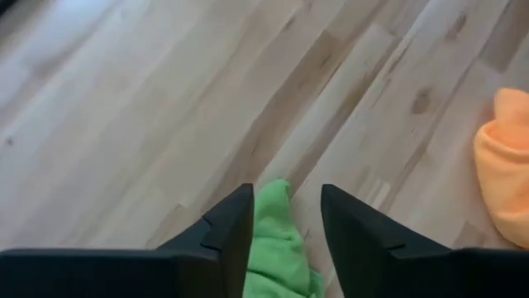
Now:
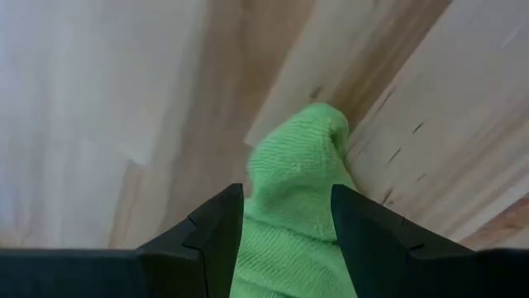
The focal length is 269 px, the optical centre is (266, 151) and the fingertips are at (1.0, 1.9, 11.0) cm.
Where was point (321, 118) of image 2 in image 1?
[281, 186]
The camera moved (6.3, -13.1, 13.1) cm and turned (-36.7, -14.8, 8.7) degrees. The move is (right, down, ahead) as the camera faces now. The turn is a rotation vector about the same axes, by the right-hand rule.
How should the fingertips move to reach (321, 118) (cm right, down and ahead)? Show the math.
Same point in image 1: (281, 186)
Lens distortion: small
With the camera's turn undone = (281, 186) rotated by (36.7, 14.8, -8.7) degrees = (354, -14)
Parallax in y = -14 - 118 = -132 px
Pixels from centre = -14 - 151 = -165 px
Depth = (focal length · move down - pixels from centre · move ahead) / parallax = (269 · (-13.1) - (-165) · 13.1) / (-132) = (-3523.9 - (-2161.5)) / (-132) = -1362.4 / (-132) = 10.3 cm
Right of the camera = (x - centre x) · depth / focal length = (321 - 266) · 10.3 / 269 = 2.1 cm
Down from the camera = (y - centre y) · depth / focal length = (118 - 151) · 10.3 / 269 = -1.3 cm
From the fingertips = (right, down, depth) - fingertips = (2.1, -1.3, 10.3) - (1.0, 1.9, 11.0) = (1.1, -3.2, -0.7) cm
Would the fingertips close on that exact spot? no
